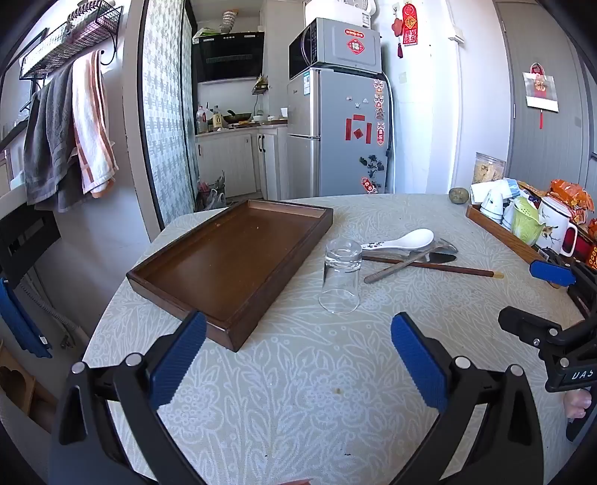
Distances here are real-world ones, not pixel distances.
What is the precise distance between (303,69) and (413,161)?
66.0cm

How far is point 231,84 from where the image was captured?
1.970 m

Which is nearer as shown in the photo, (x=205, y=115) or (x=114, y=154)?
(x=114, y=154)

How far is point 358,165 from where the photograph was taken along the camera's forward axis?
972mm

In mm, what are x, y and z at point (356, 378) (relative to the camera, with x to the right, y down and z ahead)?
(46, 103, 154)

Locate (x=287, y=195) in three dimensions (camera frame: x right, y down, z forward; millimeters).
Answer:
(-57, -317, 1389)

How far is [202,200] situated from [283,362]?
6.167 feet

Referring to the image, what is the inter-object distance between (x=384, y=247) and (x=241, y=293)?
200 millimetres

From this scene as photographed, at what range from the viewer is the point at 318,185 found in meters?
0.974

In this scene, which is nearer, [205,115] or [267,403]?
[267,403]

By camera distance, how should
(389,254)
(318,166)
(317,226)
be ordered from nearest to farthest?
1. (389,254)
2. (317,226)
3. (318,166)

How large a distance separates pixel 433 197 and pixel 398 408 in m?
0.561

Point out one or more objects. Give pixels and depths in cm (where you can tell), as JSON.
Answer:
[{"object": "upturned clear glass", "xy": [341, 276]}, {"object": "white ceramic spoon", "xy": [410, 239], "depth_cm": 31.3}, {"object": "white mug", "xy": [556, 230]}, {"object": "round green fruit", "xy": [458, 195], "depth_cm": 47.8}, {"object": "empty brown wooden tray", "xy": [209, 261], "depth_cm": 28.5}, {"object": "metal spoon", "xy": [407, 263], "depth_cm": 27.6}]

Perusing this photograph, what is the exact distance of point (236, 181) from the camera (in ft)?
6.988

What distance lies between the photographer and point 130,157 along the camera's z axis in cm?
50.1

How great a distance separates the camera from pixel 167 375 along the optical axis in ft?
0.203

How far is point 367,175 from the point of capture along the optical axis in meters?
1.007

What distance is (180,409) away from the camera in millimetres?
125
